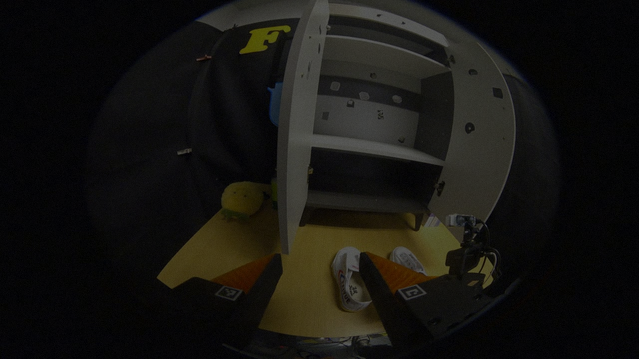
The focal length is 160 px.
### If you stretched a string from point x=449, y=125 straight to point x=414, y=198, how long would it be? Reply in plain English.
347 mm

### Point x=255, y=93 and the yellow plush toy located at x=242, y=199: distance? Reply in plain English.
About 604 mm.

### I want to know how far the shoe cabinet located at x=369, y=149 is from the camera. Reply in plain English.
418 mm from the camera.

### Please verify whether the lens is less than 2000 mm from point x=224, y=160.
Yes

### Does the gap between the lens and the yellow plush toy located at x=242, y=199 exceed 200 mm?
Yes

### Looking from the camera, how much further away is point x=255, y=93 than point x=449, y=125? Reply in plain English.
by 271 mm

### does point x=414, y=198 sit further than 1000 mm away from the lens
No

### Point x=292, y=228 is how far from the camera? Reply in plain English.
Estimated at 272 mm.

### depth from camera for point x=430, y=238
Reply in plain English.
About 480 mm from the camera.

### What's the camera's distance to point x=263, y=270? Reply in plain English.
Maybe 110 mm.

